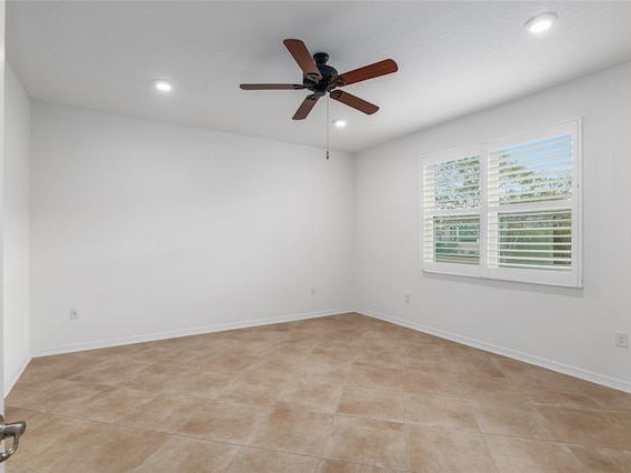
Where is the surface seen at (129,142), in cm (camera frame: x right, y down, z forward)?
(-229, -116, 410)

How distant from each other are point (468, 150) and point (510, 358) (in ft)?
7.90

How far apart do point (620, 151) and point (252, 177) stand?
4.10 meters

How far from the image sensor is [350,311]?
5.83m

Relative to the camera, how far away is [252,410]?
8.18ft

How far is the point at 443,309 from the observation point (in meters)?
4.33

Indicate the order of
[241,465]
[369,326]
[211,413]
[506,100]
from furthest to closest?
[369,326] > [506,100] > [211,413] > [241,465]

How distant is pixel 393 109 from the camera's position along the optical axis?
3827 millimetres

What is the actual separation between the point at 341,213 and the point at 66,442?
4.54 metres

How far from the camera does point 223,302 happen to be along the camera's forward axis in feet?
15.4

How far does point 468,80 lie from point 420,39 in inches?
35.6

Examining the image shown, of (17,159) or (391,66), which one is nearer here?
(391,66)

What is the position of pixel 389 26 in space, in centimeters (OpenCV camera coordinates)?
(52, -148, 234)

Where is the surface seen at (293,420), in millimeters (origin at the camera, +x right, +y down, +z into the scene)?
(-153, 1302, 2363)

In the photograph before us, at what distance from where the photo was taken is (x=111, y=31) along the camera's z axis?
241 centimetres

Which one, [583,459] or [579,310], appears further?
[579,310]

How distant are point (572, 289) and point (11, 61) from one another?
5365mm

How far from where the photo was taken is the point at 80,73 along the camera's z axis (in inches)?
119

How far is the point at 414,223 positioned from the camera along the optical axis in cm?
475

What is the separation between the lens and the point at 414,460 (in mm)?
1945

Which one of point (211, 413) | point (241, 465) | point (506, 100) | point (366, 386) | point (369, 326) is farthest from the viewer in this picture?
point (369, 326)

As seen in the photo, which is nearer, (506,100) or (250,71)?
(250,71)

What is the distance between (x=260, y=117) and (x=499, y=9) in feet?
8.85
